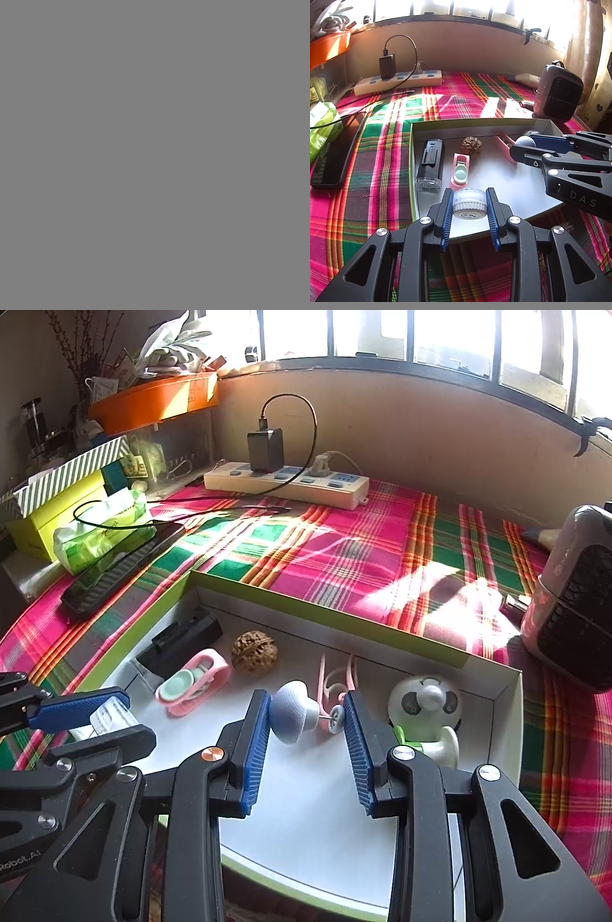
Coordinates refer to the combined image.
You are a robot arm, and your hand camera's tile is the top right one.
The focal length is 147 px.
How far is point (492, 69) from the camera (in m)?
0.50
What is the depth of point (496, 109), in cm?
29.6
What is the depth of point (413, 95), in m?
0.30
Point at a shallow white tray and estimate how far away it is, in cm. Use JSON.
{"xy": [517, 193], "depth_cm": 16.8}
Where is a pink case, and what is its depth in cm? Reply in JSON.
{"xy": [460, 170], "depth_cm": 15.2}
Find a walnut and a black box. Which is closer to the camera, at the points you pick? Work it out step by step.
Walnut: at (471, 145), depth ≈ 18.0 cm
Black box: at (430, 165), depth ≈ 15.1 cm
Comparison: 15.1 < 18.0
Closer to the camera: black box
